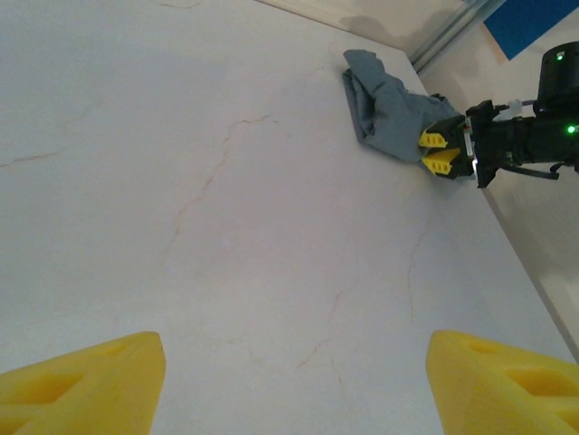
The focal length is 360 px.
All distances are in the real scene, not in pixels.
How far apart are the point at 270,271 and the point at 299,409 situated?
113 millimetres

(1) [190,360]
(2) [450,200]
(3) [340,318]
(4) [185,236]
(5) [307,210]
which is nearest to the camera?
(1) [190,360]

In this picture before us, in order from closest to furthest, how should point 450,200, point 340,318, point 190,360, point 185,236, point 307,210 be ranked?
point 190,360 → point 185,236 → point 340,318 → point 307,210 → point 450,200

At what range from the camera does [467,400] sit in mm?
75

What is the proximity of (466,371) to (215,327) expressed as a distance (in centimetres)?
22.5

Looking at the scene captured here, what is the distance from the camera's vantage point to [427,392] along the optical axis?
1.156 feet

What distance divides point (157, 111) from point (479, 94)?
2.017ft

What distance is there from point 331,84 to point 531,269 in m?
0.48

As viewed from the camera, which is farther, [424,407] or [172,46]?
[172,46]

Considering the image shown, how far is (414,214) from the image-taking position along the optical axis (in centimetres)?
48.2

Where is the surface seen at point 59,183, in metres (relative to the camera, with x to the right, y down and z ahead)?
(-0.170, -0.025, 0.259)

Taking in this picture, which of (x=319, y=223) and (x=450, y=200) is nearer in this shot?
(x=319, y=223)

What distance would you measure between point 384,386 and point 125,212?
274mm

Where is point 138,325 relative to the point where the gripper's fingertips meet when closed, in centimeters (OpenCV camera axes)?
(-10.6, 4.0, 15.1)

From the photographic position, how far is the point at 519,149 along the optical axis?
0.41 metres

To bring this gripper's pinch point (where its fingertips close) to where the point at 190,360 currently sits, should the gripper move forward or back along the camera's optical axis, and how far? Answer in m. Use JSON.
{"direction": "forward", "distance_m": 0.158}

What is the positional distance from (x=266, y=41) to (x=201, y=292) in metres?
0.36

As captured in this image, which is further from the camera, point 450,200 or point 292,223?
point 450,200

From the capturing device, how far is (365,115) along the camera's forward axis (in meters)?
0.50

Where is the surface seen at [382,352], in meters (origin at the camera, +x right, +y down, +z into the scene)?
(0.090, 0.132, 0.346)

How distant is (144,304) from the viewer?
25.2 cm

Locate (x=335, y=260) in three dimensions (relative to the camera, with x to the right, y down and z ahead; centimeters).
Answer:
(4.7, 4.5, 36.8)

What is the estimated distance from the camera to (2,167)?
244 mm

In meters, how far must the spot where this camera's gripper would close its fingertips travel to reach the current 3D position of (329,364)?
0.24

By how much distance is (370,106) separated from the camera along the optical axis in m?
0.51

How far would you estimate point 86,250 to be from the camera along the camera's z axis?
248 millimetres

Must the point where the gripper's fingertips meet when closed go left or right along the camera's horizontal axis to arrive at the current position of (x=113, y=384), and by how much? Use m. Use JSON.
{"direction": "left", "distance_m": 0.037}
